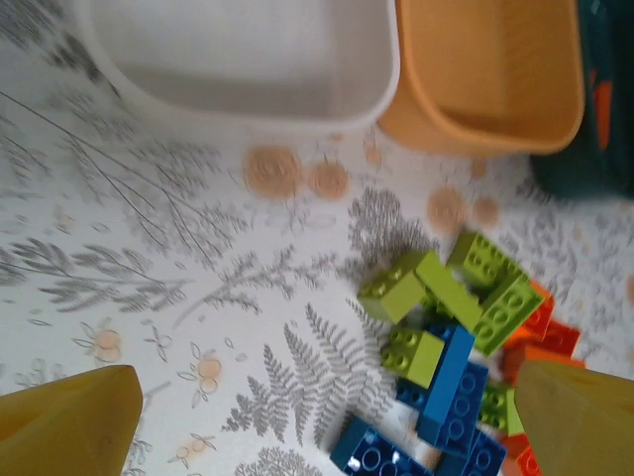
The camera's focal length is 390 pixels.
> Need to know how long the blue brick near (459,426) is before moving on.
A. 63 mm B. 110 mm C. 36 mm D. 190 mm
A.
> What depth does the camera see the blue lego near (364,453) at?
A. 464 mm B. 903 mm C. 239 mm
C.
